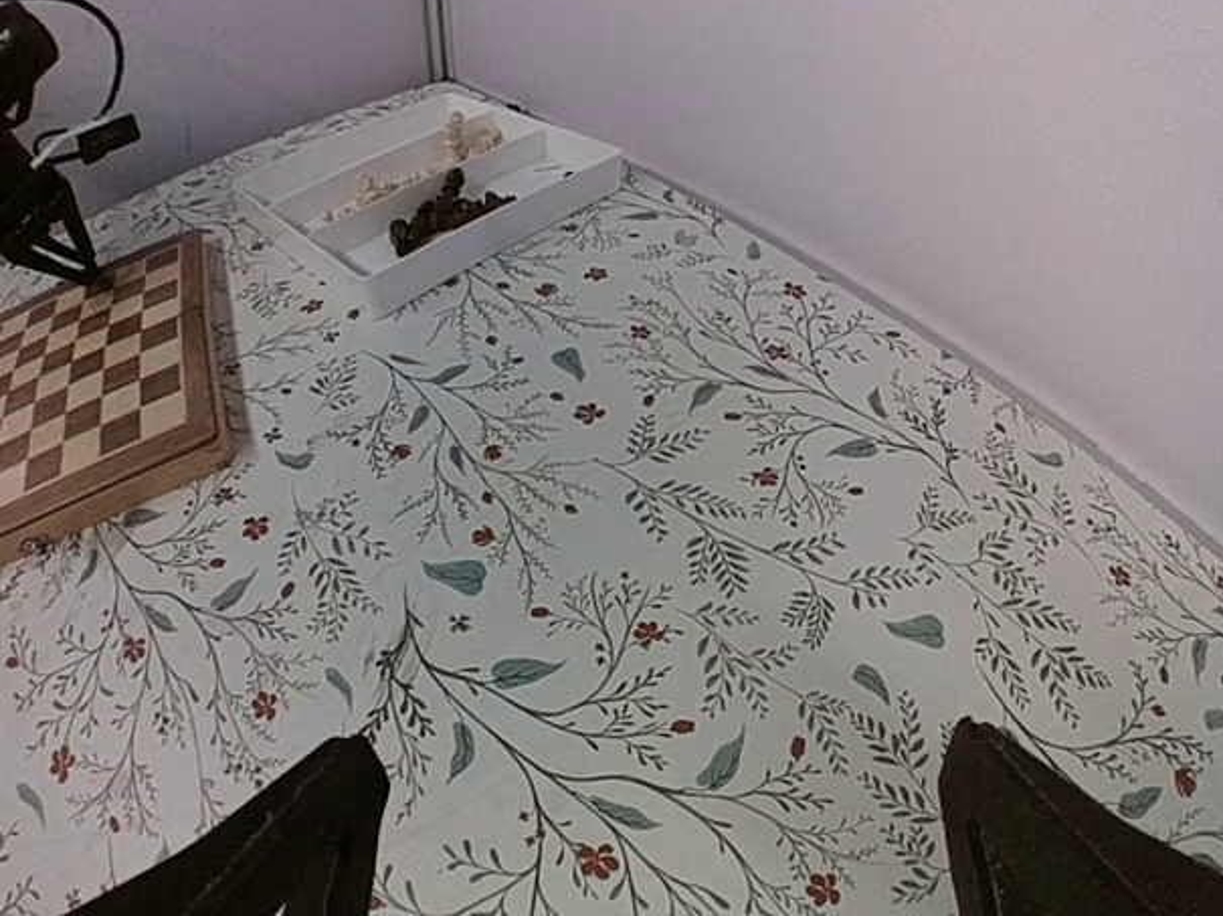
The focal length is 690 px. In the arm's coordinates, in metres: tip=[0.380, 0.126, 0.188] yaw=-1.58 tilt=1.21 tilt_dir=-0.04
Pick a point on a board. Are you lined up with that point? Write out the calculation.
Board: at (114, 421)
Where the gripper would land if lowered vertically: (627, 890)
Gap right in the picture ≈ -0.324 m
Gap up in the picture ≈ 0.214 m
Picture right, in the arm's axes = (cos(yaw), sin(yaw)) = (cos(-1.58), sin(-1.58)) = (-0.009, -1.000)
Picture up, in the arm's axes = (-sin(yaw), cos(yaw)) = (1.000, -0.009)
Move = gap right · picture right + gap up · picture up = -0.324 · (-0.009, -1.000) + 0.214 · (1.000, -0.009) = (0.217, 0.322) m
New position = tip + move = (0.380, 0.126) + (0.217, 0.322) = (0.597, 0.448) m
Length of the move = √(0.217² + 0.322²) = 0.388 m
Lined up (within 0.02 m)? 0.388 ≥ 0.02, so no
